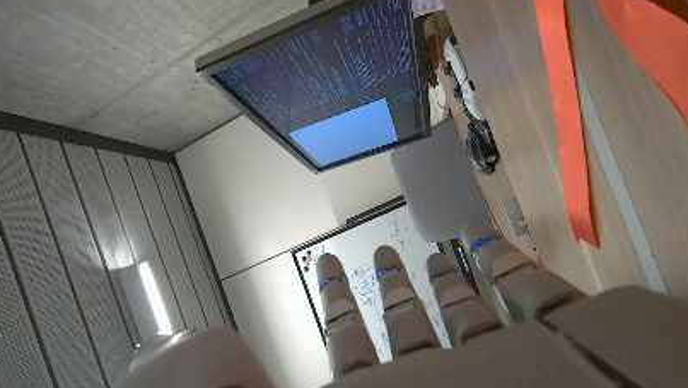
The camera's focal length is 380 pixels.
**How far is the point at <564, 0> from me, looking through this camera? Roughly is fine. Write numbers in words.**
Twenty-five centimetres

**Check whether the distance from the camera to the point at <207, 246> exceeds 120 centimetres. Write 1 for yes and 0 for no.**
1

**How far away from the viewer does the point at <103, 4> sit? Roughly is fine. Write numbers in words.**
One hundred thirty-four centimetres

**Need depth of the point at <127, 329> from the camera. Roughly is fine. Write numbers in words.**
One hundred sixty-two centimetres

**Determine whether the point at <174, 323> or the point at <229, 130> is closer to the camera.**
The point at <174, 323>

